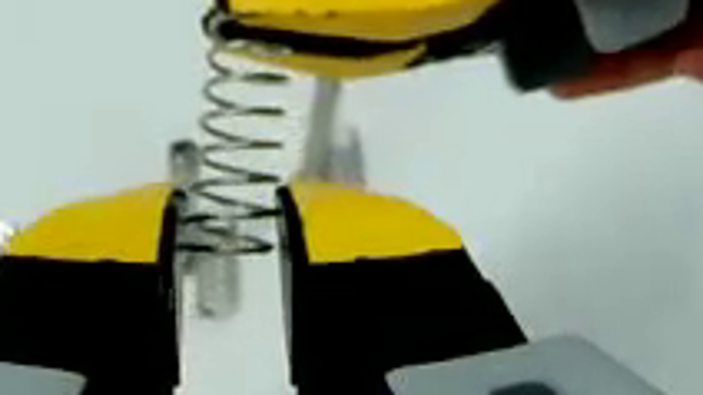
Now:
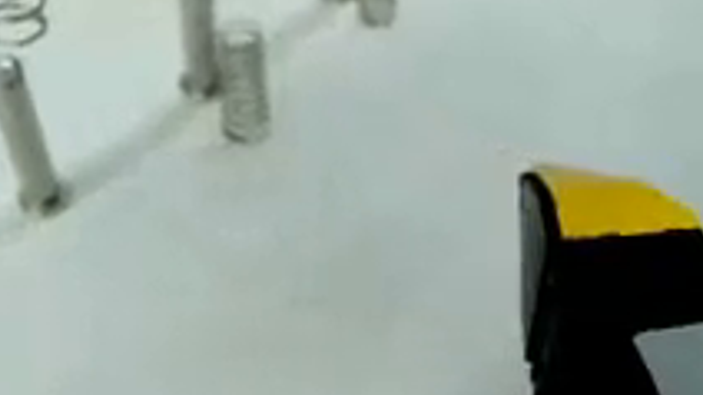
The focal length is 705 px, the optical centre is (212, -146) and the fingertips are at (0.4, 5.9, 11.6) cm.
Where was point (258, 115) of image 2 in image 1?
[230, 292]
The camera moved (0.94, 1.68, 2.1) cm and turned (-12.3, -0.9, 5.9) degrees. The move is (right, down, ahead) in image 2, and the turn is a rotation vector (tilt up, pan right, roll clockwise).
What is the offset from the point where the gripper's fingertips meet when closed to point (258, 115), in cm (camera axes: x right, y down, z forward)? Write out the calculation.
Match in image 1: (230, 292)
Lens distortion: too large to triangulate
Estimated depth ≈ 22.9 cm
Right of the camera ≈ 1.6 cm
Down from the camera ≈ 8.9 cm
From the fingertips = (right, down, depth) - fingertips = (1.6, 8.9, 22.9) - (0.4, 5.9, 11.6) = (1.2, 3.0, 11.3) cm
Between the fingers? no
